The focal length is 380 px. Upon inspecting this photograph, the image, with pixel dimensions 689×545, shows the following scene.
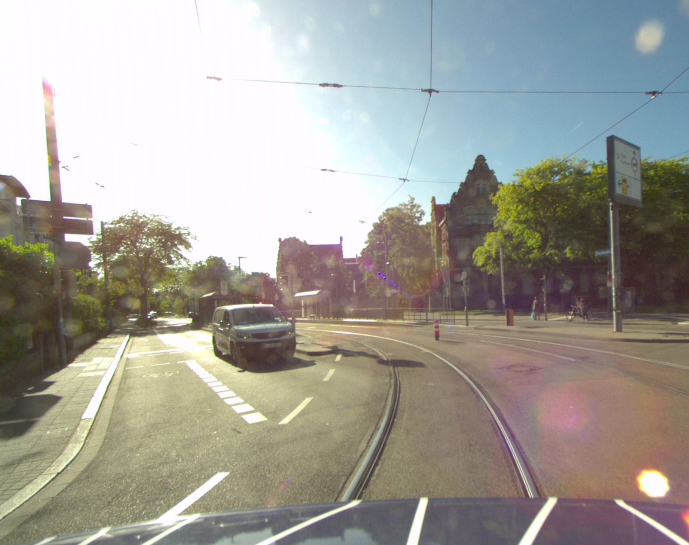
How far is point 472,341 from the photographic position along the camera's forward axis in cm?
1539

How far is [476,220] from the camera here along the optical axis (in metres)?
48.8

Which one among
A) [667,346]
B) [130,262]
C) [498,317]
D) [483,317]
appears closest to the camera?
[667,346]

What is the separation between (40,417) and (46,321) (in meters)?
7.92

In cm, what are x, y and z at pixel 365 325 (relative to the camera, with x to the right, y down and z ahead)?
(196, 412, 2911)

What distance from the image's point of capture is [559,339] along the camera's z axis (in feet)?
42.9

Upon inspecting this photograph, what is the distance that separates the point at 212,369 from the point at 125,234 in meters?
57.3

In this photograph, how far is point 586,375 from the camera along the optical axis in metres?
7.32

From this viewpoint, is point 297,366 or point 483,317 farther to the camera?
point 483,317

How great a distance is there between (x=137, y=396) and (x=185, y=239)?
197 feet

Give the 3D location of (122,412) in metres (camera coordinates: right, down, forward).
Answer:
(-3.84, 2.57, 7.71)

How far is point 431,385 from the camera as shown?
7.64 m

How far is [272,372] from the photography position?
1067 cm

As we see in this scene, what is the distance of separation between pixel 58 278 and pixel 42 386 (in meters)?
4.46

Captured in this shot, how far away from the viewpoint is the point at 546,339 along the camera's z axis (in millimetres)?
13831

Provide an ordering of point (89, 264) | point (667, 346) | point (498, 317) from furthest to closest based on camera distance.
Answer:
point (498, 317), point (89, 264), point (667, 346)

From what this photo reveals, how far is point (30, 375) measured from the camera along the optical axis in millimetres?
11485

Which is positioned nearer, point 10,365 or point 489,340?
point 10,365

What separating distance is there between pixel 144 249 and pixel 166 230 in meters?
4.70

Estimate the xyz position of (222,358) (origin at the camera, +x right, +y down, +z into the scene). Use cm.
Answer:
(-413, 314, 1477)

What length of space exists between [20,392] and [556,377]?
39.4 ft

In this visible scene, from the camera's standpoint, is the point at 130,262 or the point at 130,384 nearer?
the point at 130,384

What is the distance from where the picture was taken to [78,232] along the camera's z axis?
16.4 meters
